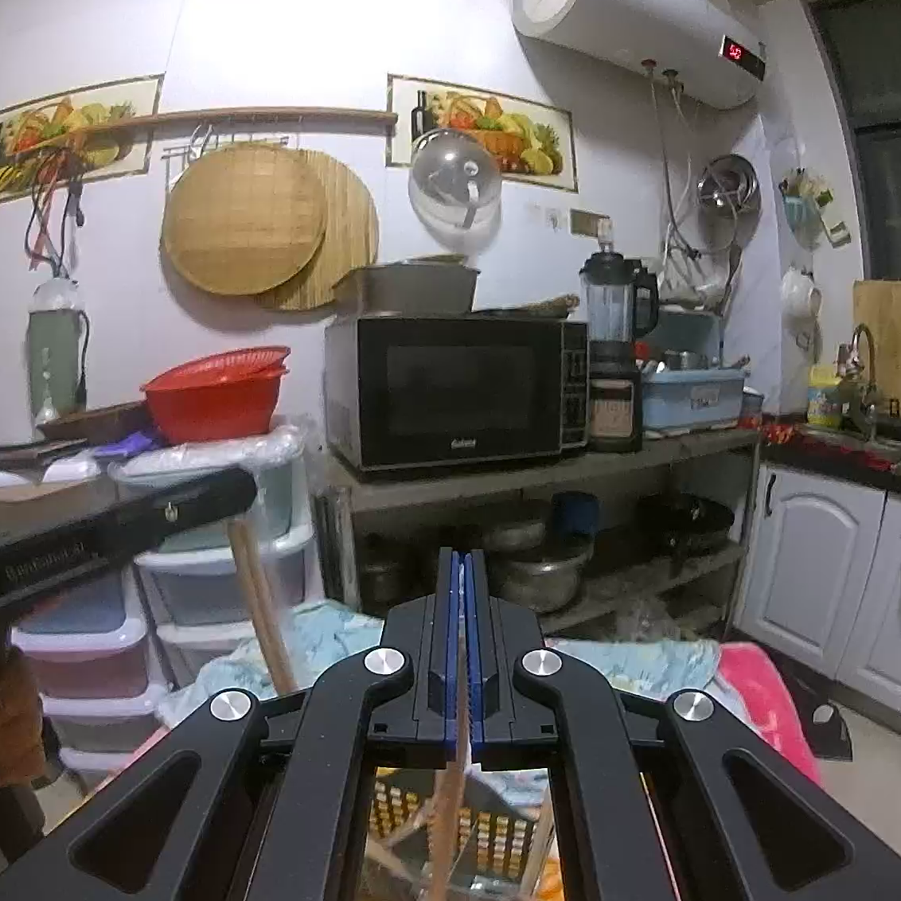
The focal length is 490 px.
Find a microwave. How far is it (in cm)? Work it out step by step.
Position in the image: (413, 390)
Opposite edges: (456, 316), (456, 464)
Size in the image = 464 - 316 = 148 px
Actual size ≈ 25.8 cm
Depth = focal length * actual size / size in the image = 490 * 25.8 / 148 = 85.4 cm
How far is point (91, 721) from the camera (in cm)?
66.9
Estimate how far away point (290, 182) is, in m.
0.955
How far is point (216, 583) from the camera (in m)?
0.778
